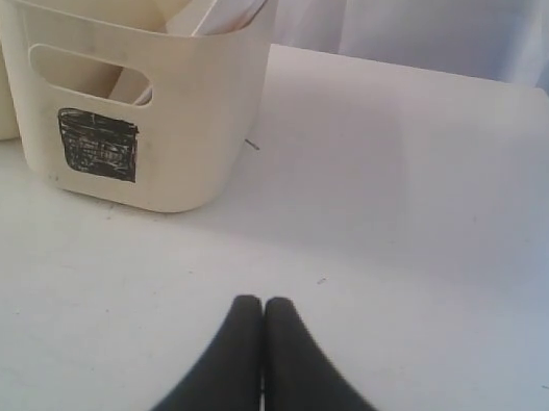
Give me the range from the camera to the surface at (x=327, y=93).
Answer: approximately 0.576 meters
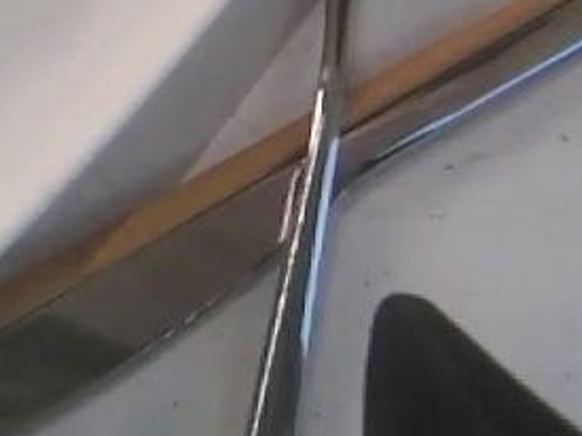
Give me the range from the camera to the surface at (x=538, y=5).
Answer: approximately 0.228 meters
